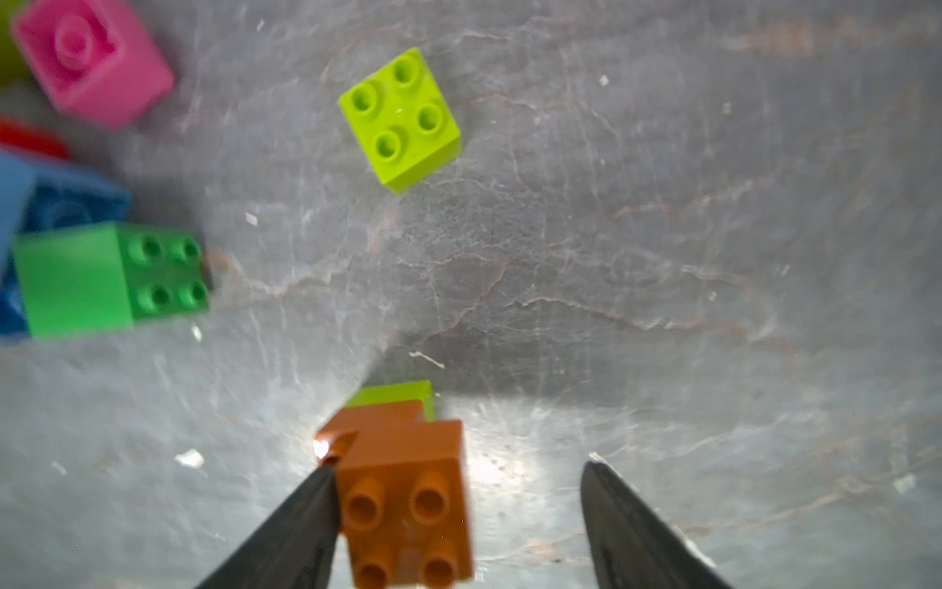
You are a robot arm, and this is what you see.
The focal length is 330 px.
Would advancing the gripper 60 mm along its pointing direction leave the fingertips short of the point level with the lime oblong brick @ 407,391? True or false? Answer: False
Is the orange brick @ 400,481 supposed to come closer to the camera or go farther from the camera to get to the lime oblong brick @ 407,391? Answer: farther
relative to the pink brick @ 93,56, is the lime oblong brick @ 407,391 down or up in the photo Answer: down
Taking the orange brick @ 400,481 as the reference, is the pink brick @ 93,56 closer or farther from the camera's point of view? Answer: farther
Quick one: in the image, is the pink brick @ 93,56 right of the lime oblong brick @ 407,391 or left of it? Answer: left
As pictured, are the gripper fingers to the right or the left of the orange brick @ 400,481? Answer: right
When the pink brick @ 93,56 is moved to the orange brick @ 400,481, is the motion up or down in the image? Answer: down
